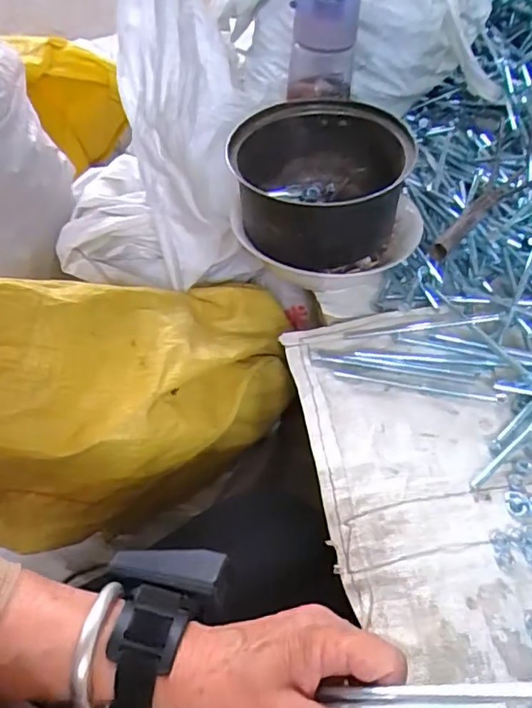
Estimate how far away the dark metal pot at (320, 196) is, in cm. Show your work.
Edge pixels: (225, 154), (417, 154)
Actual span ≈ 19.4 cm
Span in the image = 417 - 225 = 192 px
Focal length ≈ 560 px
Depth = focal length * actual span / span in the image = 560 * 19.4 / 192 = 56.6 cm
